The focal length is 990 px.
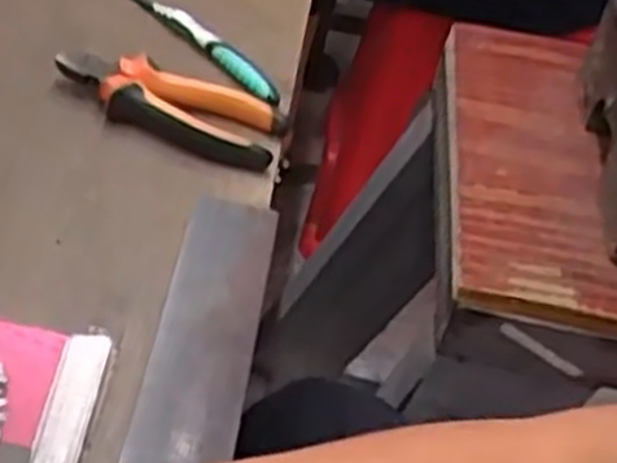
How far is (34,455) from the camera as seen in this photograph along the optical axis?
43.2cm

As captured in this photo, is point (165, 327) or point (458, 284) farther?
point (458, 284)

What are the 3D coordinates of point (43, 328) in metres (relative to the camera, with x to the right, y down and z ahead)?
(-0.130, 0.048, 0.482)

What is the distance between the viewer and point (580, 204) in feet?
2.265

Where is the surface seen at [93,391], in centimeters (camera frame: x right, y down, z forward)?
(-9.9, 7.4, 45.6)

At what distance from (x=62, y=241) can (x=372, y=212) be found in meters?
0.461

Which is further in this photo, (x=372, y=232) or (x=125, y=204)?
(x=372, y=232)

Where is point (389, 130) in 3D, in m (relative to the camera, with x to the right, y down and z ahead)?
(0.121, -0.156, 1.546)

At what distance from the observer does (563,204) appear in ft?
2.260

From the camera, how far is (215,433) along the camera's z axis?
46.6cm

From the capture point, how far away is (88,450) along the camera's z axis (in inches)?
17.77

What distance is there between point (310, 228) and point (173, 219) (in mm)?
997

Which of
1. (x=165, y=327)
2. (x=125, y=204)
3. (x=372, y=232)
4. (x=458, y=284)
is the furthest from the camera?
(x=372, y=232)

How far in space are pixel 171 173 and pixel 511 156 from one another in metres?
0.254

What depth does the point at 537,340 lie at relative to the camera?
2.112ft

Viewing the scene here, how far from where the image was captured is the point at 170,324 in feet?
1.674

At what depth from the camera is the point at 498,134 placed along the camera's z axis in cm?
73.8

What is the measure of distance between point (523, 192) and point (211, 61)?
0.742 ft

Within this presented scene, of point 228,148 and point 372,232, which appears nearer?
point 228,148

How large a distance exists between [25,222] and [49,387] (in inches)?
4.67

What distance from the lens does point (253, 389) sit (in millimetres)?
1171

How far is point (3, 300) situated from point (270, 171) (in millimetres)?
183

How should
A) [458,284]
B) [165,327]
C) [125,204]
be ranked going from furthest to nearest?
[458,284], [125,204], [165,327]
